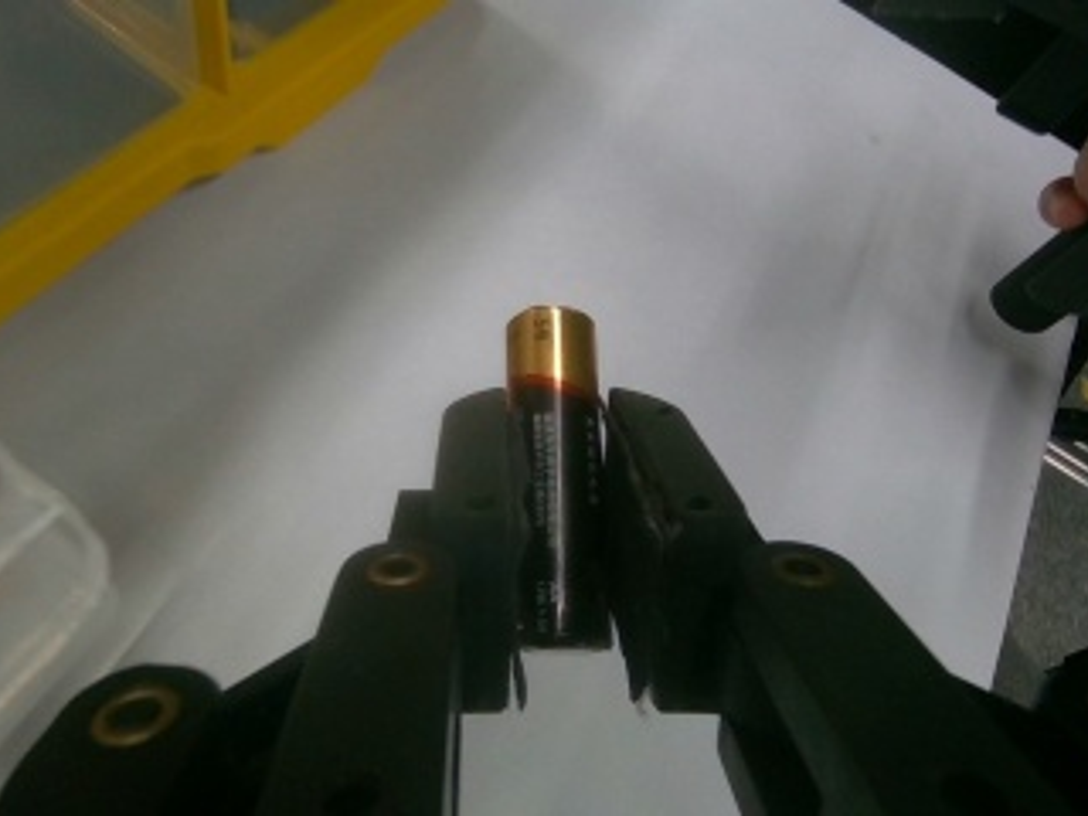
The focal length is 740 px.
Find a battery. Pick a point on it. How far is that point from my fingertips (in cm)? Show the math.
Where the fingertips would meet: pixel (548, 457), depth ≈ 11.4 cm
Battery: pixel (562, 620), depth ≈ 8.6 cm
Ahead = object depth − fingertip depth = 8.6 − 11.4 = -2.8 cm
Right of the fingertips ≈ -0.1 cm
Down from the fingertips ≈ 1.7 cm
Total distance = √(ahead² + right² + down²) = √((-2.8)² + (-0.1)² + 1.7²) = 3.3 cm
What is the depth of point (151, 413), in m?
0.198
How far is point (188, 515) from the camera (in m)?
0.189
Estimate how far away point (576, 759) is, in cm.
18.8
